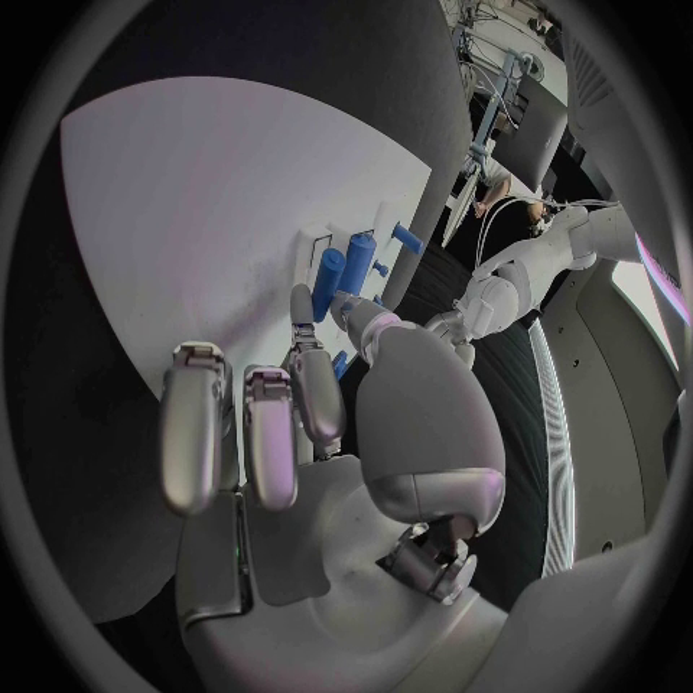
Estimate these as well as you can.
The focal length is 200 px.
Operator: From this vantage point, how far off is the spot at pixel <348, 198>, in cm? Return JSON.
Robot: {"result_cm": 13.5}
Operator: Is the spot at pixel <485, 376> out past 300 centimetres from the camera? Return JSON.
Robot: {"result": false}
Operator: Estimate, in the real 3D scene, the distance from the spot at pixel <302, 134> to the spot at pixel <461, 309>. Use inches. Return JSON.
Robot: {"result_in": 14.7}
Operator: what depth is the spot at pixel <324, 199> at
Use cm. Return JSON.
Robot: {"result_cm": 11.7}
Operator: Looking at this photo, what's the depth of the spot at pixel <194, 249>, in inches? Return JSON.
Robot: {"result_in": 2.6}
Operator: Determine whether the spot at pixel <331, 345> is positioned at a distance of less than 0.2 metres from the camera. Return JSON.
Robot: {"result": false}
